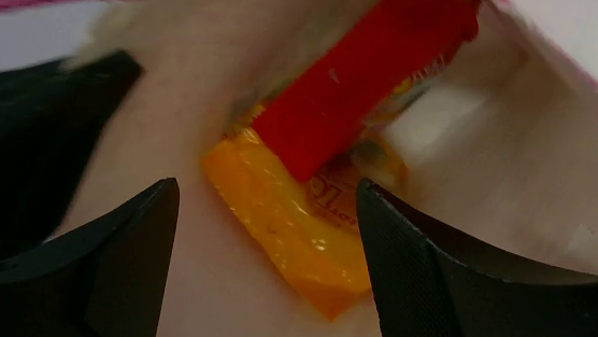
Along the line the hand is pointing, how far ahead of the fingertips does the red packet at (x=367, y=73) lie? In centimetres, please. A rough figure will do. Digits only.
Answer:
10
Along the tool's pointing axis, how far past the tip is the orange packet at (x=292, y=237)? In centimetres, please. A rough figure will do. Digits only.
Answer:
2
Do we move right or left to line up with the orange packet at (x=292, y=237)?
Answer:
right
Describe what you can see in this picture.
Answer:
A dim, blurry close-up shows a shiny orange packet and a flat red item lying together on a pale surface. Two dark gripper fingers reach in from the bottom, and another dark shape is at the left edge.
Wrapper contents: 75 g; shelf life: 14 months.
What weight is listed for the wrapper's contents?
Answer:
75 g
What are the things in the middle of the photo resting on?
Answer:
A pale, plain surface, possibly the inside of a bag or box
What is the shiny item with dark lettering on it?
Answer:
It looks like a crinkled plastic wrapper or packet, though the photo is too blurry to tell what's in it.
